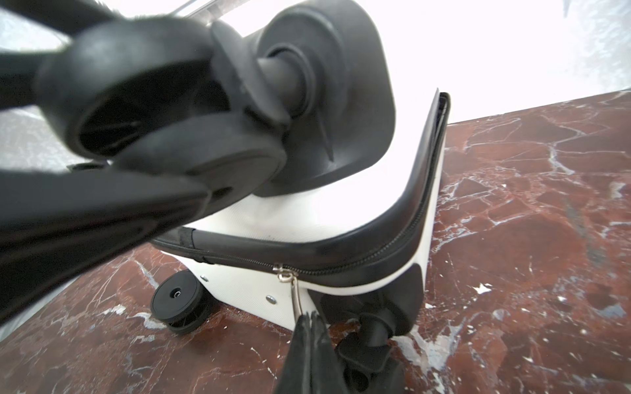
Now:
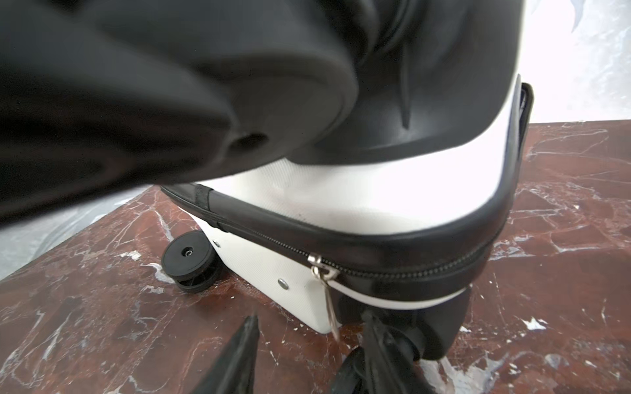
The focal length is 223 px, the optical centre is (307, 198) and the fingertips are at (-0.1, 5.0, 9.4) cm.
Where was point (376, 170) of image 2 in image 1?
[319, 192]
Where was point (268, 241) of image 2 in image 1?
[246, 262]
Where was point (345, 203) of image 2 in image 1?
[300, 220]
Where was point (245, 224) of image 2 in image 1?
[227, 252]
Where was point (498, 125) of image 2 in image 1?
[395, 146]
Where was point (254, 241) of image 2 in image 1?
[236, 265]
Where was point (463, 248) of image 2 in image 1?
[390, 234]
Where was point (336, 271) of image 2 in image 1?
[295, 273]
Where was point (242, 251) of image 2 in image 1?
[229, 279]
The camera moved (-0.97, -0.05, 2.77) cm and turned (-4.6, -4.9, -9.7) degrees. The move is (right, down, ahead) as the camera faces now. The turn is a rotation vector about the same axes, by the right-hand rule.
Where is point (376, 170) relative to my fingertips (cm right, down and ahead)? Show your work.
In image 1: (319, 192)
Lens distortion: small
Corrected for the turn = (319, 192) rotated by (4.6, 4.9, 9.7) degrees = (341, 178)
Disparity in x = 341 - 376 = -35 px
Pixels from centre = 341 - 307 = 34 px
Depth = (focal length * move right - pixels from centre * move ahead) / disparity = (223 * (-0.97) - 34 * 2.77) / (-35) = (-216.31 - 94.18) / (-35) = -310.49 / (-35) = 8.9 cm
Right of the camera = (x - centre x) * depth / focal length = (376 - 307) * 8.9 / 223 = 2.8 cm
Down from the camera = (y - centre y) * depth / focal length = (170 - 198) * 8.9 / 223 = -1.1 cm
From the fingertips = (right, down, depth) - fingertips = (2.8, -1.1, 8.9) - (-0.1, 5.0, 9.4) = (2.9, -6.1, -0.5) cm
Would closing now pinch that exact spot? no
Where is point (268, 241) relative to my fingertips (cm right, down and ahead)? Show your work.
In image 1: (246, 262)
Lens distortion: small
Corrected for the turn = (246, 262) rotated by (4.6, 4.9, 9.7) degrees = (259, 233)
Disparity in x = 259 - 268 = -9 px, too small to triangulate
Depth: about 12.1 cm
Right of the camera = (x - centre x) * depth / focal length = (268 - 307) * 12.1 / 223 = -2.1 cm
Down from the camera = (y - centre y) * depth / focal length = (241 - 198) * 12.1 / 223 = 2.3 cm
From the fingertips = (right, down, depth) - fingertips = (-2.1, 2.3, 12.1) - (-0.1, 5.0, 9.4) = (-2.0, -2.7, 2.7) cm
Would closing now pinch that exact spot? no
